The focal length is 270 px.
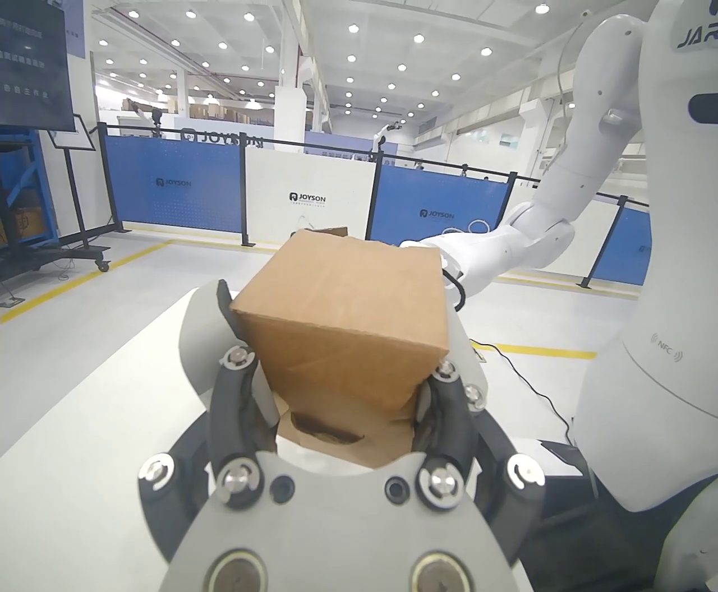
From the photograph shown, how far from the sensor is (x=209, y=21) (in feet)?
12.899

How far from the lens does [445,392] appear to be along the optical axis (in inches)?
3.21

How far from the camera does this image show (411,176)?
285.7 cm

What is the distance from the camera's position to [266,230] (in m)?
3.172

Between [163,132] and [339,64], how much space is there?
432.7 centimetres

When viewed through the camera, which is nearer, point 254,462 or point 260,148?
point 254,462

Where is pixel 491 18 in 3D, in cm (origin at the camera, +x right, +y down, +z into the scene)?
(239.1, -456.4, 392.2)

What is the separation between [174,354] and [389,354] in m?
0.508

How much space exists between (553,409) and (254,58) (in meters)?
6.586

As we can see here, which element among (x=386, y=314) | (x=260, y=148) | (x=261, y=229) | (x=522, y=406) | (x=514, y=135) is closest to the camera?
(x=386, y=314)

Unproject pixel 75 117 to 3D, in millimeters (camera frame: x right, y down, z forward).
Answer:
(-2178, -1495, 1959)

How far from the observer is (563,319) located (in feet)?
7.655

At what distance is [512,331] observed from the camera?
2.039m

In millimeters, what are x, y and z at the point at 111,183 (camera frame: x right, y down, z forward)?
(-2650, -1344, 2906)

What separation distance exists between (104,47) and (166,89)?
1115 millimetres

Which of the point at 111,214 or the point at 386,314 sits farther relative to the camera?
the point at 111,214

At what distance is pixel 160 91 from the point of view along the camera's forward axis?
14.477 ft

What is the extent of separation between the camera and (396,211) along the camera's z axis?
302.5 cm

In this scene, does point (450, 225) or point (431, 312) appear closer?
point (431, 312)

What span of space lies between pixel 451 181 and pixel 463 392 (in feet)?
10.804

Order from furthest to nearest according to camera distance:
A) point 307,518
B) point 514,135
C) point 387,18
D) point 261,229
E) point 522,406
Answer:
point 514,135 > point 387,18 > point 261,229 > point 522,406 > point 307,518

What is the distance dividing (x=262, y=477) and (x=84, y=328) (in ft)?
6.548

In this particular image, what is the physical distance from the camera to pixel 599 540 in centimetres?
48.0
